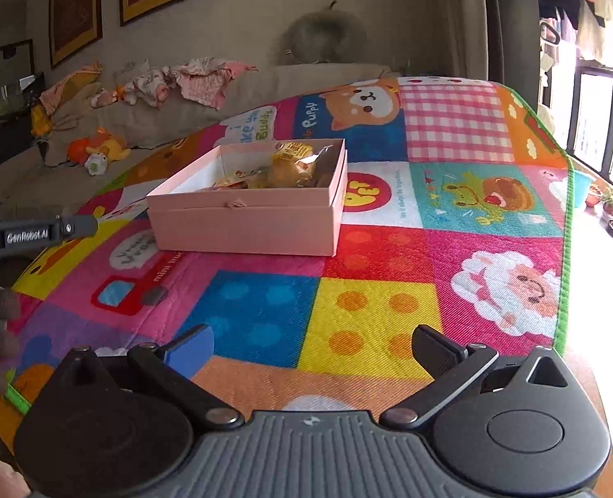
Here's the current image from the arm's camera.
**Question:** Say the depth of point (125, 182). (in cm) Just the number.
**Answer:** 60

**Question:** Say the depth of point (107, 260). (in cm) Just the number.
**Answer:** 31

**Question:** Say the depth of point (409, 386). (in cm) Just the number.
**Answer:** 17

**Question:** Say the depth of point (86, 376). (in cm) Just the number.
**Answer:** 7

